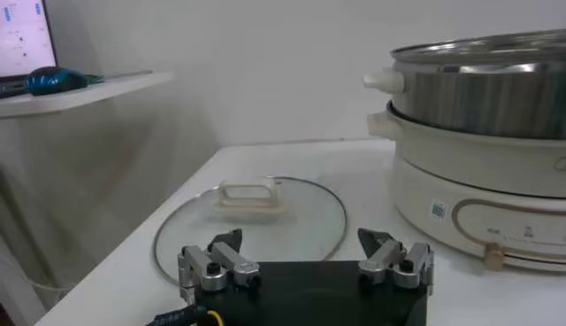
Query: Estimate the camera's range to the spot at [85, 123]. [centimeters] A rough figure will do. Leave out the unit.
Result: 82
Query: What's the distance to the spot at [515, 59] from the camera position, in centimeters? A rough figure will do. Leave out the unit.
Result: 24
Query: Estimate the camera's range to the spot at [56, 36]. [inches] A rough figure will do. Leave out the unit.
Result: 29
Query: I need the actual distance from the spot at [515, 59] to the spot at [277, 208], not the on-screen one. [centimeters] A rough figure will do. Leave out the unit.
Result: 31
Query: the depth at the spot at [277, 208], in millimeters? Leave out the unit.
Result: 419
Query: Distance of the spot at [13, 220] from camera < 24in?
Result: No
